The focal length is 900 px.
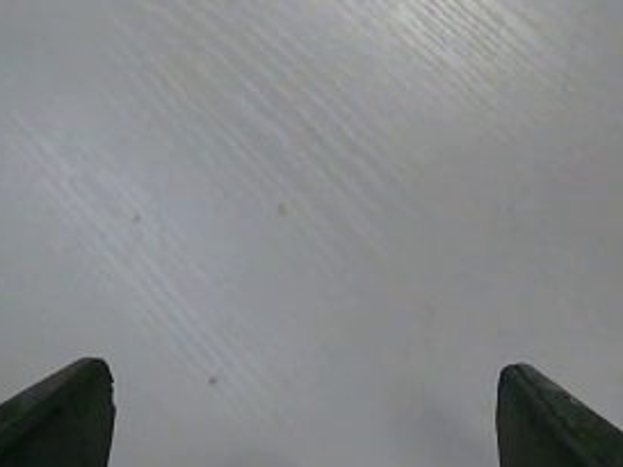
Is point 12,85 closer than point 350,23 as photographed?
No

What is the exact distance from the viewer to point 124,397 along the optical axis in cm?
30.7

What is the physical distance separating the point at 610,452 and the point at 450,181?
6.79 inches

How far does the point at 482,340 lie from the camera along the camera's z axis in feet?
0.874

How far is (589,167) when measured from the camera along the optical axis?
10.01 inches

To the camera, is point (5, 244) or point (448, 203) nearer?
point (448, 203)

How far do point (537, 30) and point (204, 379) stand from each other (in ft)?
0.497

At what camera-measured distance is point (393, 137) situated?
0.272 meters

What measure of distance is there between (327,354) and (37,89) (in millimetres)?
135

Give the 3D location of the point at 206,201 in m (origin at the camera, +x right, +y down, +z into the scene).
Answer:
(-0.034, -0.010, 0.293)

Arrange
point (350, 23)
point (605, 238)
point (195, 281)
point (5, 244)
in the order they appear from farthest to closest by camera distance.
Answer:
point (5, 244)
point (195, 281)
point (350, 23)
point (605, 238)

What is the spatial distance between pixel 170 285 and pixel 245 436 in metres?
0.056

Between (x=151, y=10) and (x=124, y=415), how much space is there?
0.136 metres

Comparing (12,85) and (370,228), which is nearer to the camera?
(370,228)

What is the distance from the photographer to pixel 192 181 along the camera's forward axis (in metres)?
0.294

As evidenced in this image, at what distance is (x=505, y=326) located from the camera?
0.264 m

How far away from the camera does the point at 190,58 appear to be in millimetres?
292

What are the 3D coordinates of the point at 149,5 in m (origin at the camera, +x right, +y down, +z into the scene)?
(-0.053, -0.074, 0.296)

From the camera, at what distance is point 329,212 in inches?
11.02

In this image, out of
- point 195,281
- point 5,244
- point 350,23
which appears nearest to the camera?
point 350,23

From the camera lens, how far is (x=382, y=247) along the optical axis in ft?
0.901

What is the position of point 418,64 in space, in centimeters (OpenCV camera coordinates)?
(3.2, -5.0, 26.8)

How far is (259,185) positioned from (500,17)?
9.0 centimetres
